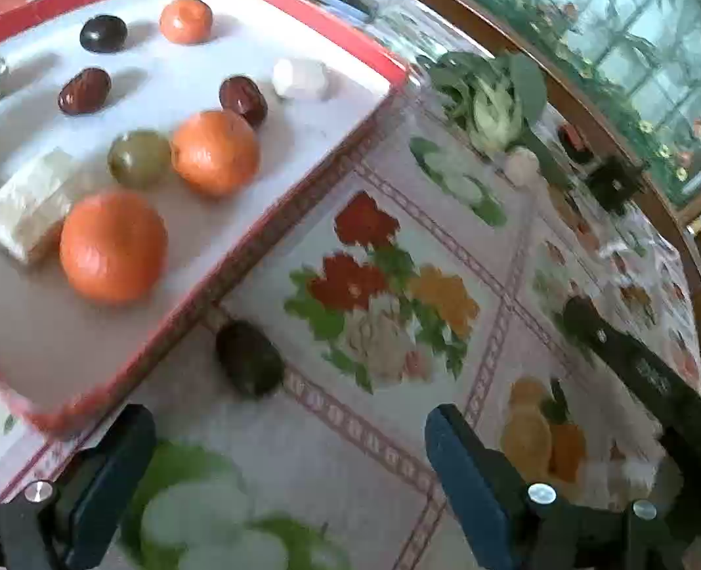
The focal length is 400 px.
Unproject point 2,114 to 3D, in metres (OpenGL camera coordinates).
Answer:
(-0.158, 0.084, -0.124)

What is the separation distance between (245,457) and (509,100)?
34.8cm

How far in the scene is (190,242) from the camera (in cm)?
14.4

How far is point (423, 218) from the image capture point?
0.728ft

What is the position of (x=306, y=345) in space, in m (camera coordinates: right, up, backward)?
(-0.017, -0.023, -0.150)

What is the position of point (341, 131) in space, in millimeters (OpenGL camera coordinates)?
(-3, 90, -225)

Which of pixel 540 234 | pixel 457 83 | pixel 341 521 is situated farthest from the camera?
pixel 457 83

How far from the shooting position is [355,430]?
0.470 ft

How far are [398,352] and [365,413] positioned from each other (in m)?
0.033

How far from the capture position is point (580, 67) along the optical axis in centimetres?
97.1

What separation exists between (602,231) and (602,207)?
0.069 metres

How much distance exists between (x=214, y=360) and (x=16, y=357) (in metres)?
0.069

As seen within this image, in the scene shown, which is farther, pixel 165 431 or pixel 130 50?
pixel 130 50

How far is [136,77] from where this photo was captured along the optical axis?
173 millimetres

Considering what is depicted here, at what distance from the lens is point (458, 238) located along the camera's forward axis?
22.9 centimetres

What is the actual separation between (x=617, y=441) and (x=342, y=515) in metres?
0.230

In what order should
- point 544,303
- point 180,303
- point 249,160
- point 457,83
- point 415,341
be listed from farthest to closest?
1. point 457,83
2. point 544,303
3. point 415,341
4. point 249,160
5. point 180,303

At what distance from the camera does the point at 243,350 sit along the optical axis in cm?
12.4

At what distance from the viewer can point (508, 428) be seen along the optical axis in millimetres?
182

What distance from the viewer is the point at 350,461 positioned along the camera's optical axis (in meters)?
0.136

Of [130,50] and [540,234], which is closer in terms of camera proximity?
[130,50]

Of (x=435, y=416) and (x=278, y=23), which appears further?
(x=278, y=23)

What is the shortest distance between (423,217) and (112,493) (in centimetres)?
19.9
